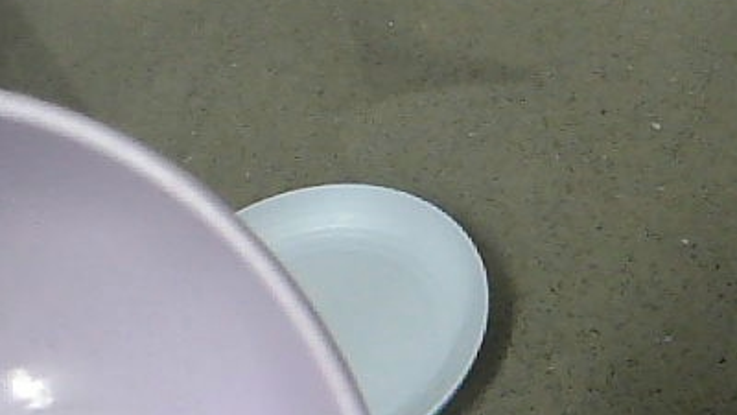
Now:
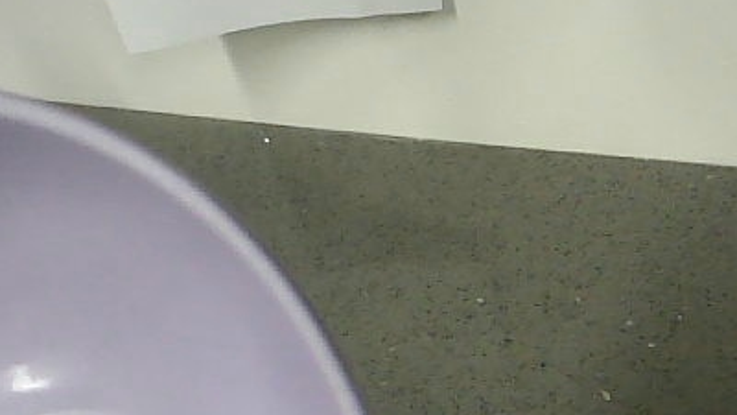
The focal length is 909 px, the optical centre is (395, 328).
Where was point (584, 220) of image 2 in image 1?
[631, 16]
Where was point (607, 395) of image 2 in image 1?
[657, 128]
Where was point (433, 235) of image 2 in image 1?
[504, 35]
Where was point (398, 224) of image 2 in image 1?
[473, 30]
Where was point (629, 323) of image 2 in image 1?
[672, 81]
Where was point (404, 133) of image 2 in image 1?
out of view
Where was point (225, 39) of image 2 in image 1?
out of view
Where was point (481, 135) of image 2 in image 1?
out of view
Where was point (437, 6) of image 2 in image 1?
out of view
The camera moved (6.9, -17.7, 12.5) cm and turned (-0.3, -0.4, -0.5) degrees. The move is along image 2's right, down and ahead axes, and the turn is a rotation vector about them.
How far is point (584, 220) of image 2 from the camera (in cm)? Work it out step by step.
In image 1: (631, 16)
Lens distortion: small
Without the rotation = (631, 16) rotated by (0.3, 0.4, 0.5) degrees = (641, 12)
Parallax in y = 12 - 220 = -208 px
Pixels from centre = 12 - 328 = -316 px
Depth = (focal length * move down - pixels from centre * move ahead) / parallax = (909 * (-17.7) - (-316) * 12.5) / (-208) = (-16089.3 - (-3950)) / (-208) = -12139.3 / (-208) = 58.4 cm
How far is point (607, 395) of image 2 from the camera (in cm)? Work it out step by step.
In image 1: (657, 128)
Lens distortion: small
Without the rotation = (657, 128) rotated by (0.3, 0.4, 0.5) degrees = (666, 125)
Parallax in y = 125 - 395 = -270 px
Pixels from centre = 125 - 328 = -203 px
Depth = (focal length * move down - pixels from centre * move ahead) / parallax = (909 * (-17.7) - (-203) * 12.5) / (-270) = (-16089.3 - (-2537.5)) / (-270) = -13551.8 / (-270) = 50.2 cm
